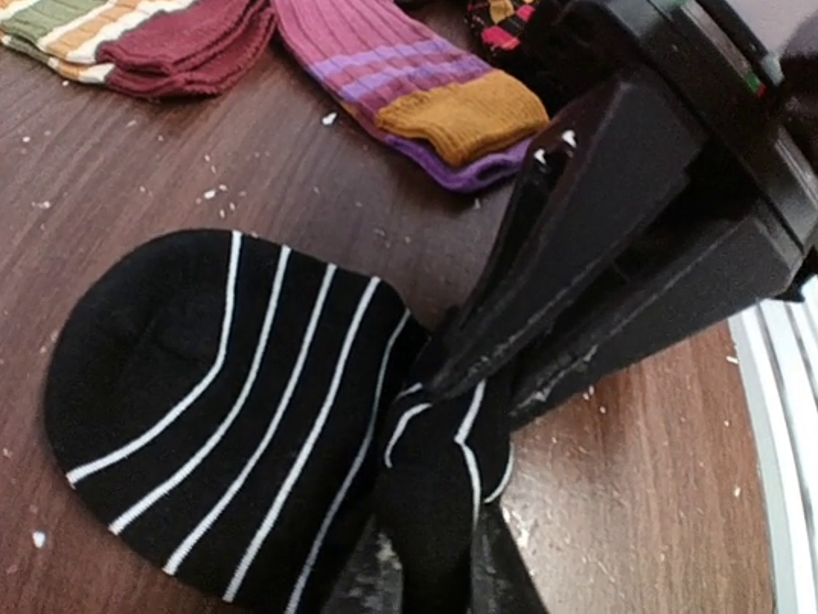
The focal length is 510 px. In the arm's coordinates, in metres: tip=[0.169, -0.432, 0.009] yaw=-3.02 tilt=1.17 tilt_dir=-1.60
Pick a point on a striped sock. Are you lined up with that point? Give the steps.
Striped sock: pixel (98, 20)
Spot straight below the gripper: (435, 524)
Offset right in the picture ≈ -0.149 m
Offset up in the picture ≈ 0.164 m
Picture right, in the arm's axes = (cos(yaw), sin(yaw)) = (cos(-3.02), sin(-3.02)) = (-0.993, -0.121)
Picture up, in the arm's axes = (-sin(yaw), cos(yaw)) = (0.121, -0.993)
Move = offset right × picture right + offset up × picture up = -0.149 × (-0.993, -0.121) + 0.164 × (0.121, -0.993) = (0.168, -0.145) m
New position = tip + move = (0.169, -0.432) + (0.168, -0.145) = (0.337, -0.577) m
Distance to move = √(0.168² + (-0.145)²) = 0.222 m
Lined up (within 0.02 m)? 0.222 ≥ 0.02, so no
